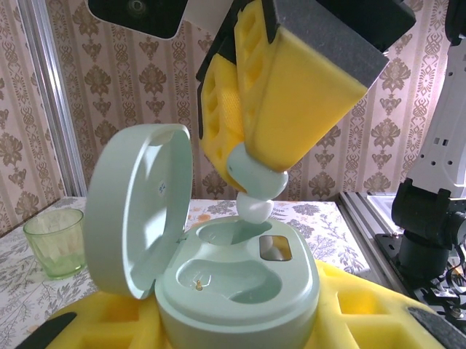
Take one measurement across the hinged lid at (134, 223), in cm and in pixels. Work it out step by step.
True size ~ 3.9 cm
Opposite edges: (122, 295), (151, 124)
Size in pixels = sqrt((151 - 122)**2 + (295 - 124)**2) = 173 px
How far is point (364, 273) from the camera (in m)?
0.450
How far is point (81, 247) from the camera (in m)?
0.459
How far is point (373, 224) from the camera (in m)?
0.591
